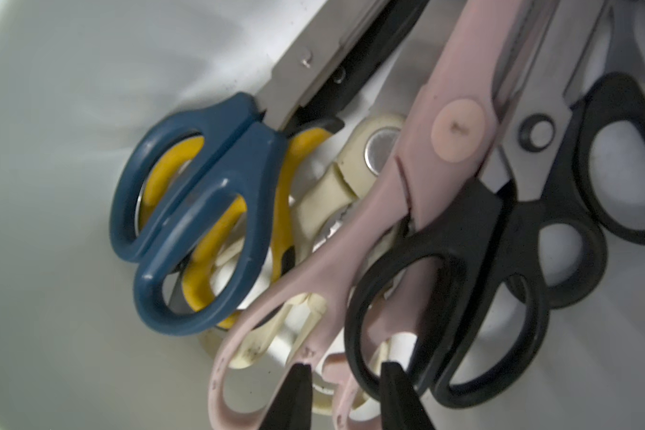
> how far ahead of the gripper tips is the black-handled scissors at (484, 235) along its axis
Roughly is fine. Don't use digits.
Sixteen millimetres.
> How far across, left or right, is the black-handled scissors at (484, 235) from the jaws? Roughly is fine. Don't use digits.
Right by thirty-nine millimetres.
